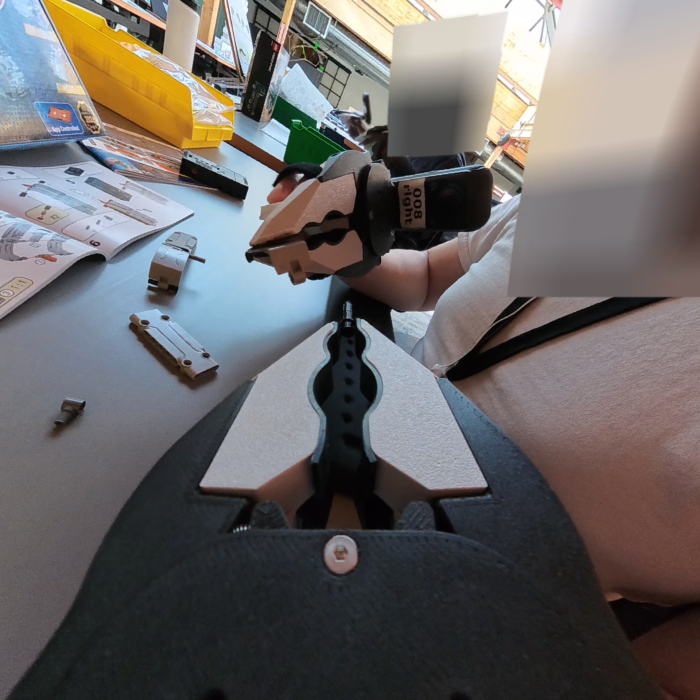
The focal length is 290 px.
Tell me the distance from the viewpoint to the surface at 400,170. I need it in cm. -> 103.5 centimeters
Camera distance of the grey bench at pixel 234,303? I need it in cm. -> 30.9 centimeters
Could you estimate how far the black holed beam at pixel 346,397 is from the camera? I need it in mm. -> 257 millimeters
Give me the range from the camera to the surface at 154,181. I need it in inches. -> 16.4 inches
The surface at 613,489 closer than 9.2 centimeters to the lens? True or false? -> False
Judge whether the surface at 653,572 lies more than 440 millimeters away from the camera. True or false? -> False
